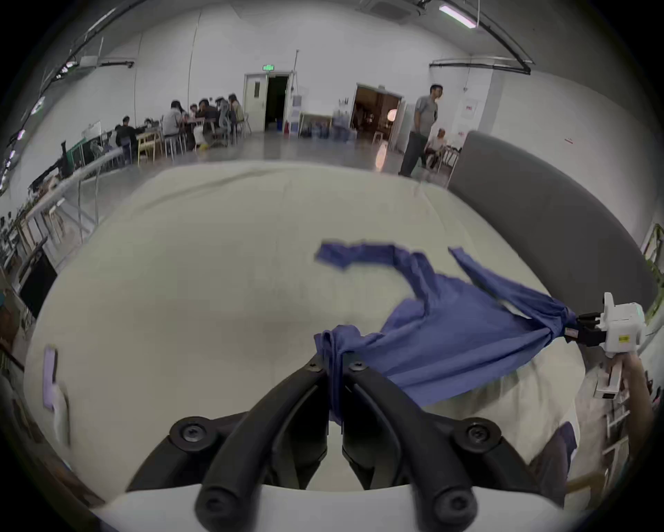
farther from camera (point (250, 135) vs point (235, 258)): point (250, 135)
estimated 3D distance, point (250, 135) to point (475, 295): 634 cm
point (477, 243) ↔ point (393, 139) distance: 691 cm
